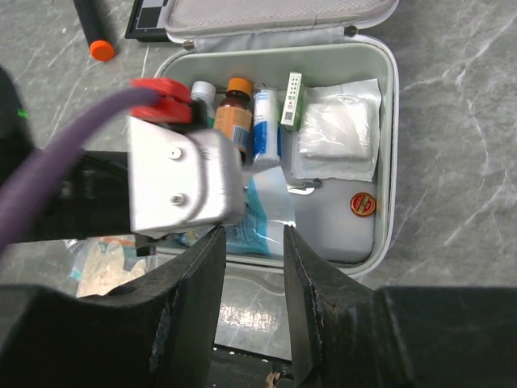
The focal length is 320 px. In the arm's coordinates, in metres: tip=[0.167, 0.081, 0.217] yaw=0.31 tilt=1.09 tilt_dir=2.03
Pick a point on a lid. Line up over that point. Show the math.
Lid: pixel (191, 19)
Spot straight below the gripper: (316, 246)
Gap right in the picture ≈ -0.116 m
Gap up in the picture ≈ 0.240 m
Picture right, in the arm's axes = (cos(yaw), sin(yaw)) = (cos(0.31), sin(0.31)) = (0.952, 0.305)
Picture up, in the arm's axes = (-sin(yaw), cos(yaw)) = (-0.305, 0.952)
Move = gap right × picture right + gap up × picture up = -0.116 × (0.952, 0.305) + 0.240 × (-0.305, 0.952) = (-0.184, 0.193) m
Target = tip + move = (0.167, 0.081) + (-0.184, 0.193) = (-0.017, 0.274) m
Distance to move = √((-0.184)² + 0.193²) = 0.267 m
Already lined up (within 0.02 m)? 0.267 ≥ 0.02, so no
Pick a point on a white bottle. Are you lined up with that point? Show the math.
White bottle: pixel (203, 90)
Spot straight below the gripper: (316, 246)
Gap right in the picture ≈ -0.124 m
Gap up in the picture ≈ 0.184 m
Picture right, in the arm's axes = (cos(yaw), sin(yaw)) = (cos(0.31), sin(0.31)) = (0.952, 0.305)
Picture up, in the arm's axes = (-sin(yaw), cos(yaw)) = (-0.305, 0.952)
Move = gap right × picture right + gap up × picture up = -0.124 × (0.952, 0.305) + 0.184 × (-0.305, 0.952) = (-0.174, 0.137) m
Target = tip + move = (0.167, 0.081) + (-0.174, 0.137) = (-0.007, 0.218) m
Distance to move = √((-0.174)² + 0.137²) = 0.221 m
Lined up (within 0.02 m)? 0.221 ≥ 0.02, so no
